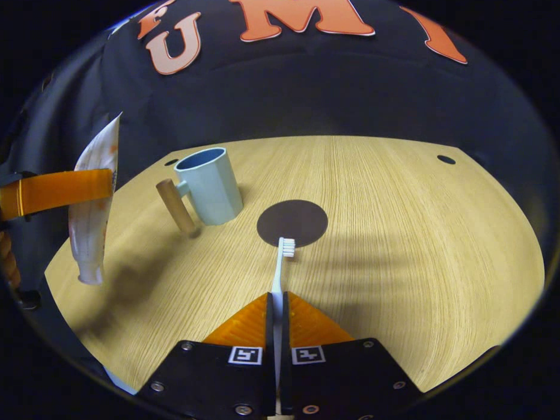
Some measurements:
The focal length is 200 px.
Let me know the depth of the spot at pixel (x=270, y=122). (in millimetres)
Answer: 520 millimetres
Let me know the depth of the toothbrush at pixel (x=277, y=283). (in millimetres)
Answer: 148 millimetres
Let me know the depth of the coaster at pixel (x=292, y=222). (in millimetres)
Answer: 237 millimetres
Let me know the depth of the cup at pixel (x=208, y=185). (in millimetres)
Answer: 214 millimetres
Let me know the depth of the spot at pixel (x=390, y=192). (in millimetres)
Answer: 259 millimetres
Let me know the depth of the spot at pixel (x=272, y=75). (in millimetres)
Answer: 390 millimetres
